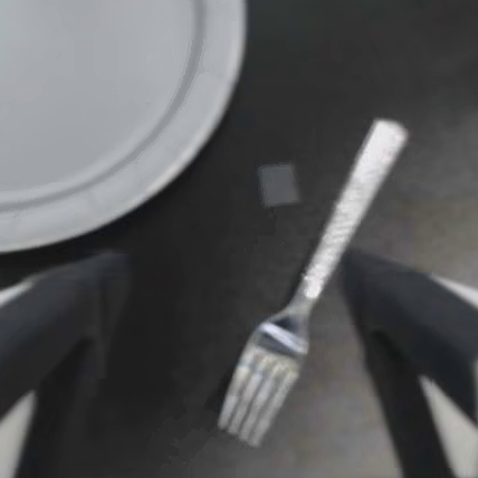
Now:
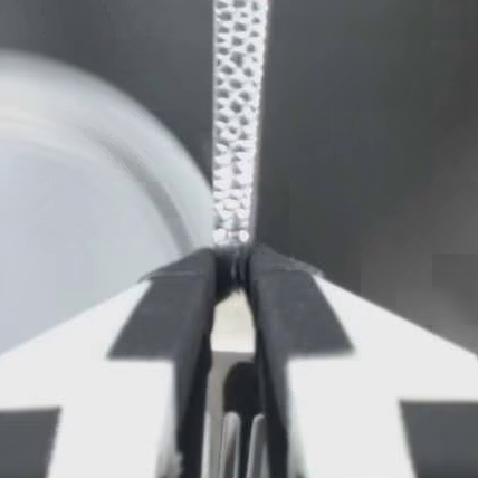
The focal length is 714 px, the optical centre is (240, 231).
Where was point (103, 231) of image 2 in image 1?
out of view
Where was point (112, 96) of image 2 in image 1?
out of view
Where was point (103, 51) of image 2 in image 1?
out of view
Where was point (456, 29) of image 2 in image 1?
out of view
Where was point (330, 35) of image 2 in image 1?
out of view
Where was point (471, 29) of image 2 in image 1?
out of view
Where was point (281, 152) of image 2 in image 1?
out of view
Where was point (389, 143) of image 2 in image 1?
out of view
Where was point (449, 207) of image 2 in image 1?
out of view
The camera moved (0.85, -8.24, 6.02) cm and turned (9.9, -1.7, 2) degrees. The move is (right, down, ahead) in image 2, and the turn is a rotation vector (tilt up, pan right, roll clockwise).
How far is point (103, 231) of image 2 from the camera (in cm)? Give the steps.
In image 1: out of view, so can't triangulate
Depth by eye ≈ 34.5 cm
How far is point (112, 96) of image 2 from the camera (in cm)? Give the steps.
In image 1: out of view, so can't triangulate
Depth by eye ≈ 35.9 cm
